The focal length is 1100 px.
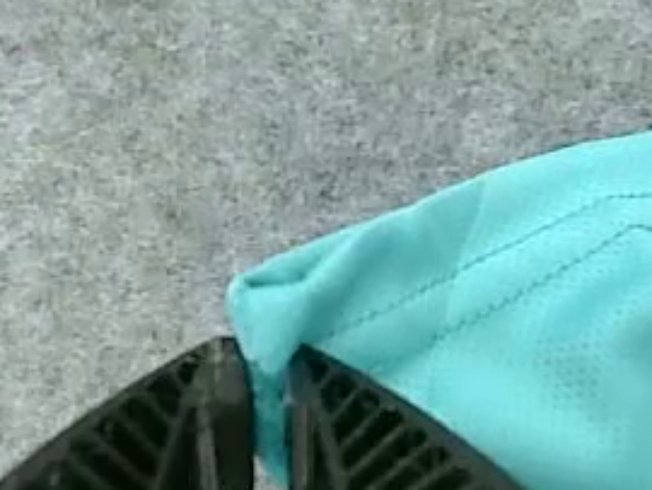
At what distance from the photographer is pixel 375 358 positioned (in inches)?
6.18

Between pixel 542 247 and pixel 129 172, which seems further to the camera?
pixel 129 172

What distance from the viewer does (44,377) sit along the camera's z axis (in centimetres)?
19.9

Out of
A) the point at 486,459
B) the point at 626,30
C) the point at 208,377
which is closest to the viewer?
the point at 486,459

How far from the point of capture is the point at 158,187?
192 millimetres

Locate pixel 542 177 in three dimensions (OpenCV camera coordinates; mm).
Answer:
(31, -10, 160)

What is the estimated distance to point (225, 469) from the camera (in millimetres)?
127

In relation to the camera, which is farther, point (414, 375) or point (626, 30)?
point (626, 30)

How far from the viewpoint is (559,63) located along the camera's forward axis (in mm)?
181

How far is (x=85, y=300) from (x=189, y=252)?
2.1 centimetres

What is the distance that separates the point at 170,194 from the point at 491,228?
0.061 metres

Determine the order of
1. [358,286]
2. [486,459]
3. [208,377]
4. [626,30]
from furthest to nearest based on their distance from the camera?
[626,30] > [358,286] > [208,377] > [486,459]

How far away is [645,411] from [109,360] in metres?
0.093

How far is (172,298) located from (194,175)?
0.87 inches

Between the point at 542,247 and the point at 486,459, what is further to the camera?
the point at 542,247

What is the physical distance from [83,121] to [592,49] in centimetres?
8.8

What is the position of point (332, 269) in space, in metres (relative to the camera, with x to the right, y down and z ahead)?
(0.001, 0.003, 0.153)

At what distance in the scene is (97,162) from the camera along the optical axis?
0.192 meters

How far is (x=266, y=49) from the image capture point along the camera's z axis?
0.186 metres

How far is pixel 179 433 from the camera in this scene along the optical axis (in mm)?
118

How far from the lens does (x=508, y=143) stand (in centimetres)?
18.4

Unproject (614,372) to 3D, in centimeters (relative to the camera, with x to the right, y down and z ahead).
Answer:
(4.0, 1.7, 15.4)

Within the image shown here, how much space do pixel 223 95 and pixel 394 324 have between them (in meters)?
0.055
